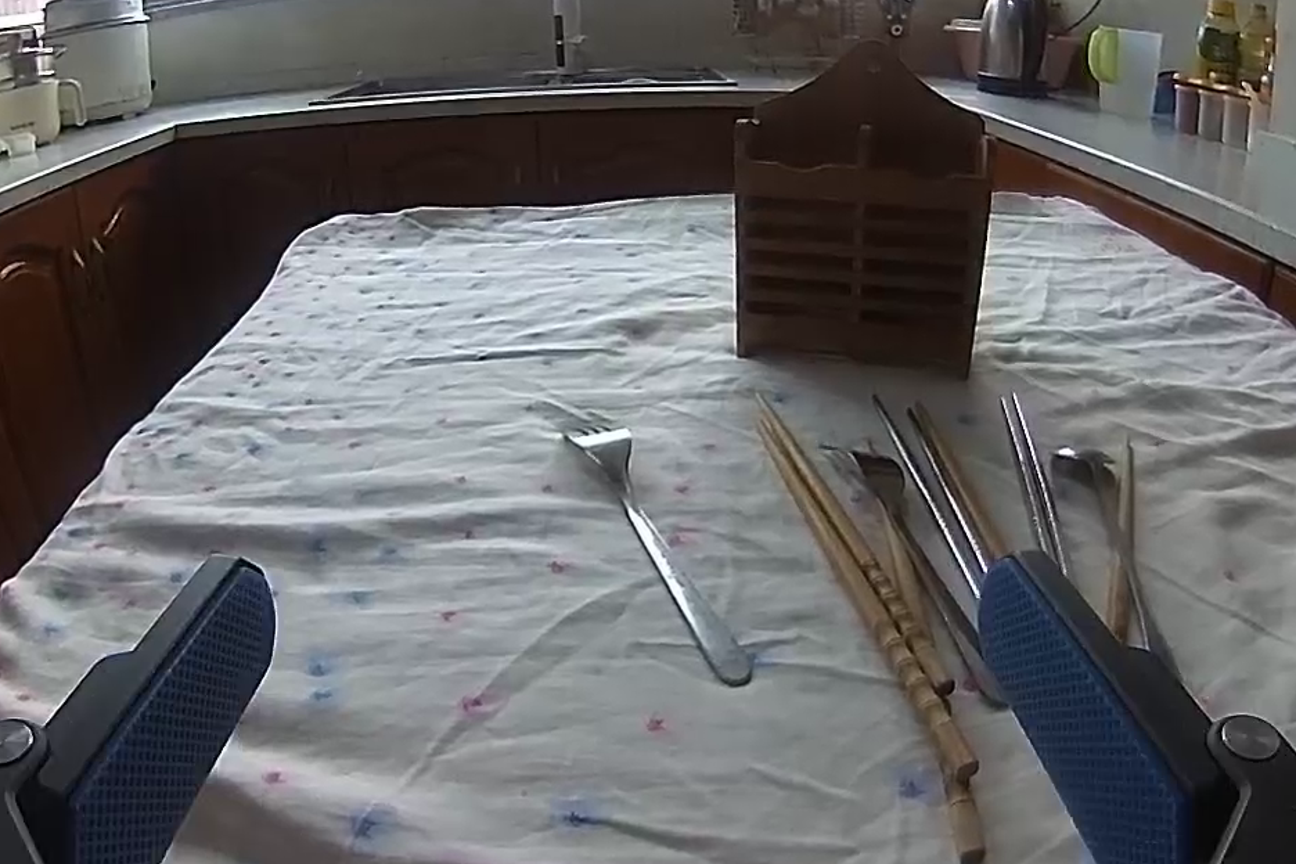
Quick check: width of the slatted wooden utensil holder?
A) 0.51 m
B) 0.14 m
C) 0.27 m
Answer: B) 0.14 m
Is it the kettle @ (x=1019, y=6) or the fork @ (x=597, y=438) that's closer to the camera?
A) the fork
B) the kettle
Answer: A) the fork
